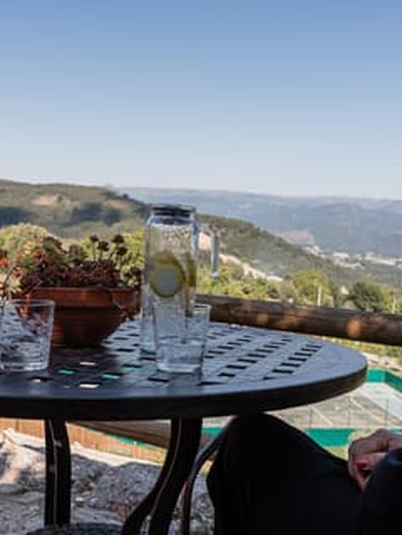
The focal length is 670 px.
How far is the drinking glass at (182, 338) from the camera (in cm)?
128.1
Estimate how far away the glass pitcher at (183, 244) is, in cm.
135.7
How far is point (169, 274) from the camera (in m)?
1.320
